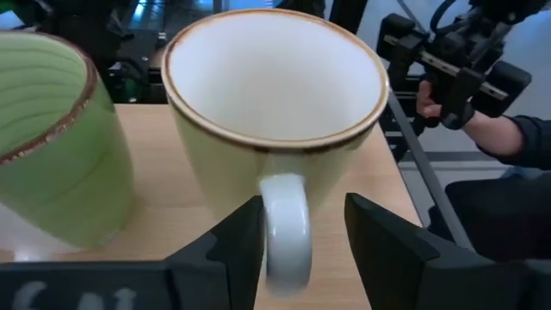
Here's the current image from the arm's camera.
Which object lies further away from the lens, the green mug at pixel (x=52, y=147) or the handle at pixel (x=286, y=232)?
The green mug.
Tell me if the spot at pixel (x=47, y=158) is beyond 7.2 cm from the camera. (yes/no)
Yes.
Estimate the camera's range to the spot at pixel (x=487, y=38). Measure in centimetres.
32.6 cm.
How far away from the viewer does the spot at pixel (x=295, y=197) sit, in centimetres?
9.9 cm.
